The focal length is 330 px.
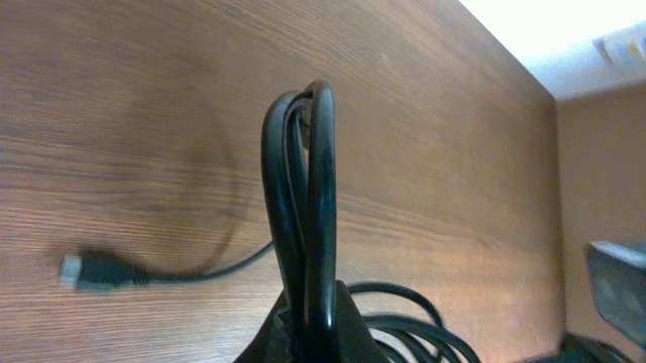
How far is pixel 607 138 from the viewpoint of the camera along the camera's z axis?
2.621 ft

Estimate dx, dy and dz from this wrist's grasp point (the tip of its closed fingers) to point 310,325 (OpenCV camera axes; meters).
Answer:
(-0.002, -0.005, -0.030)

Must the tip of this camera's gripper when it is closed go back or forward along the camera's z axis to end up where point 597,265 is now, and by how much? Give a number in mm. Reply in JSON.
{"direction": "forward", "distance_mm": 79}

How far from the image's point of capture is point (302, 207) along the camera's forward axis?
7.5 cm

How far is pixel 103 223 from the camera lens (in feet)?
0.705

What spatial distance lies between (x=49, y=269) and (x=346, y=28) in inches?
13.87

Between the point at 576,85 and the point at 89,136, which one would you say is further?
the point at 576,85

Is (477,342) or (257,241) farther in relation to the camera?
(477,342)

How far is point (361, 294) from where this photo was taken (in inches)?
14.09

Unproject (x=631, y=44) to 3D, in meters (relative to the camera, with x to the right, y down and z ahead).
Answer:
(0.604, -0.270, 0.639)

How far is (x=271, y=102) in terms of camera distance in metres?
0.306

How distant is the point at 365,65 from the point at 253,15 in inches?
5.85

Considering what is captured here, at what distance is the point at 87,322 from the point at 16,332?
0.105 ft

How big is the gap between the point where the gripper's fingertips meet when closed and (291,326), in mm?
29

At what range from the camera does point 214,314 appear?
25.6 cm

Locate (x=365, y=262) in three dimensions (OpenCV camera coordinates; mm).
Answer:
(47, 90, 366)

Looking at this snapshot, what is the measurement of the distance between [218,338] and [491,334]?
473mm

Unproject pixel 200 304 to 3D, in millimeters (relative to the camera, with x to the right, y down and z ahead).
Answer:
(-94, 93, 250)

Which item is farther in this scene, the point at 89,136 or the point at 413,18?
the point at 413,18

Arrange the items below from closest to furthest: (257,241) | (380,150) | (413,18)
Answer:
(257,241), (380,150), (413,18)

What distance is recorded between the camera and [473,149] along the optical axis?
551mm

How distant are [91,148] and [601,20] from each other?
0.798 m

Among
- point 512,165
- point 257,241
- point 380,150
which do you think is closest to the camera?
point 257,241

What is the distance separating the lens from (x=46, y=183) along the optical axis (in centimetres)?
19.9

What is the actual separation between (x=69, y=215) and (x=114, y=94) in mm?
86

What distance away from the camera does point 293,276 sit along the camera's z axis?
69 mm

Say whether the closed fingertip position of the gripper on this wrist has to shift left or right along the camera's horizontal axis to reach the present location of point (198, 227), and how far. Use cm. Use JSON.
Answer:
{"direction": "left", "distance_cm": 9.6}
